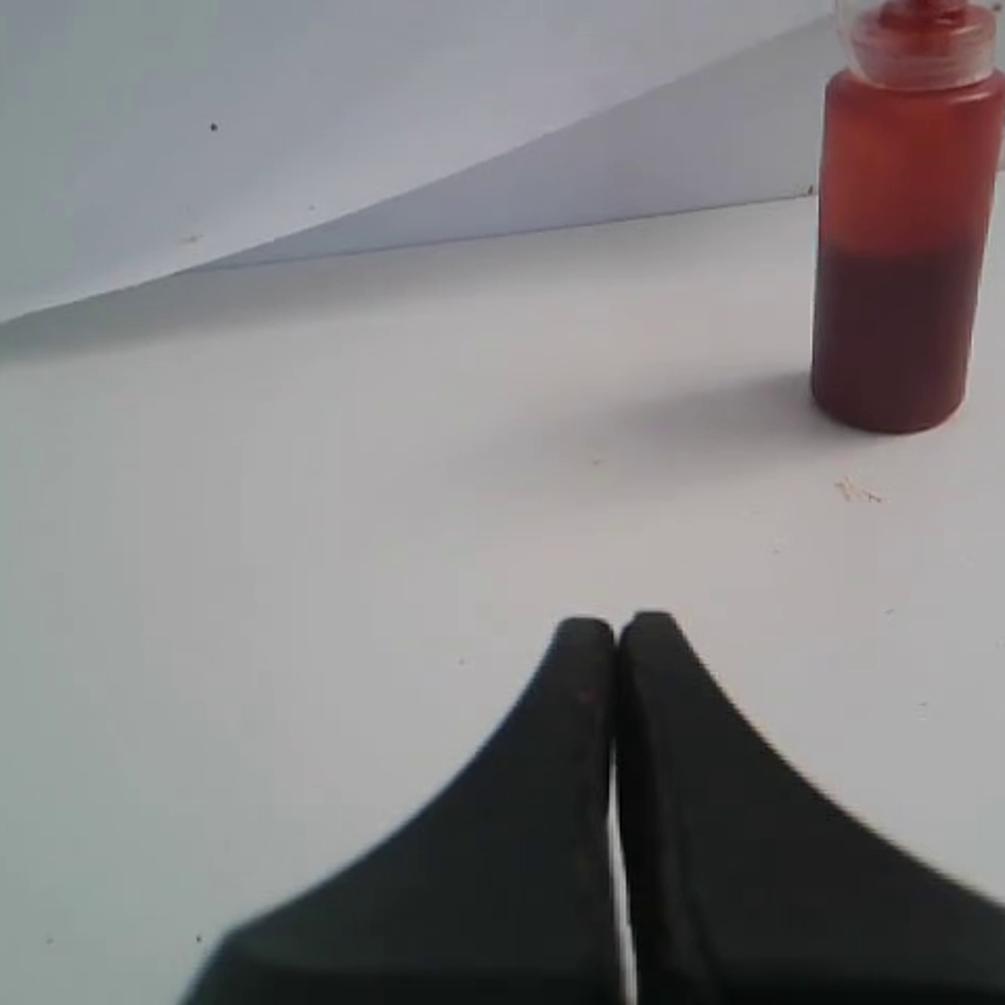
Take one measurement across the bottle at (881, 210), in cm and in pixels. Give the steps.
Actual size ≈ 6.7 cm
Opposite edges: (820, 203), (986, 224)
Size in pixels = √((986 − 820)² + (224 − 203)²) = 167 px
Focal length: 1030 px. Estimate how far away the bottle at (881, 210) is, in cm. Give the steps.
Distance = focal length × actual size ÷ size in pixels = 1030 × 6.7 ÷ 167 = 41.3 cm
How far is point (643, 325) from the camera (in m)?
0.563
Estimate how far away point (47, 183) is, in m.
0.574
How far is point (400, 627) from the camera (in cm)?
38.0
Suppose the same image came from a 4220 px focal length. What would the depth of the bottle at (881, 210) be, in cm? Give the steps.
Distance = focal length × actual size ÷ size in pixels = 4220 × 6.7 ÷ 167 = 169.3 cm
